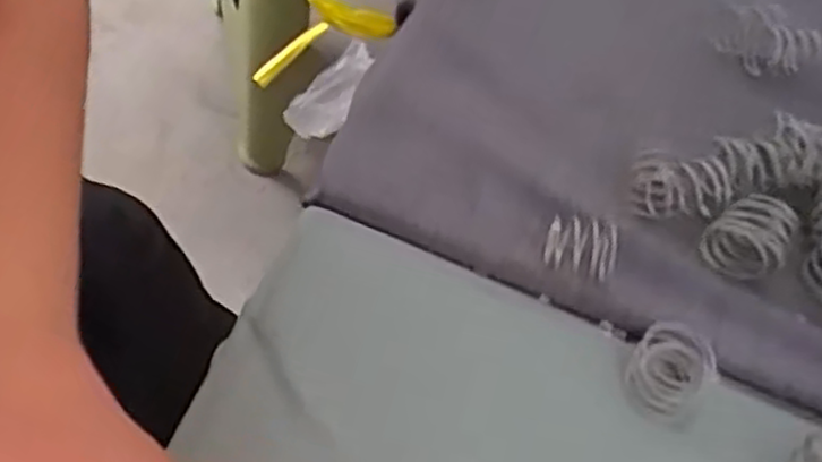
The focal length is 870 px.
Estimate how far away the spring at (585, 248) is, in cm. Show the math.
Edge pixels: (546, 234), (617, 254)
Real size ≈ 2.7 cm
Apparent size = √((617 - 546)² + (254 - 234)²) = 74 px
Distance from the camera = focal length · real size / apparent size = 870 · 2.7 / 74 = 31.7 cm
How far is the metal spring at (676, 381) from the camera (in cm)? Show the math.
Edge pixels: (697, 335), (641, 412)
Real size ≈ 3.2 cm
Apparent size = √((697 - 641)² + (412 - 335)²) = 95 px
Distance from the camera = focal length · real size / apparent size = 870 · 3.2 / 95 = 29.3 cm
